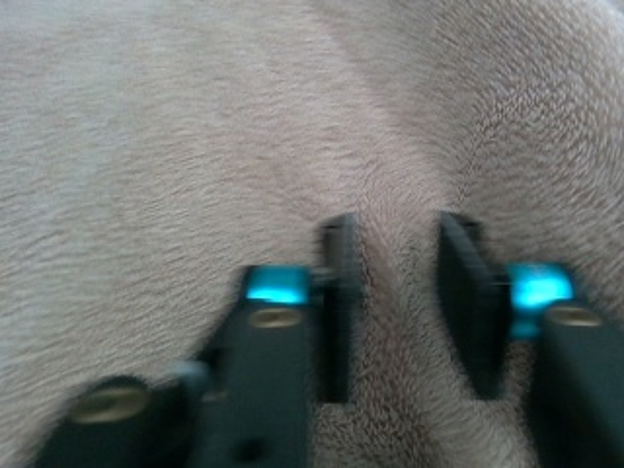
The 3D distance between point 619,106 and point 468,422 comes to 10 cm.
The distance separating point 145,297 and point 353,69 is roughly 11 cm.
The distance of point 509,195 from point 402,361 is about 6 cm.
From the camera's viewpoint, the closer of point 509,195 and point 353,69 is point 509,195.
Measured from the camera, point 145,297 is 12 cm away.
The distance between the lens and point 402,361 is 10 cm.
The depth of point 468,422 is 9 cm.
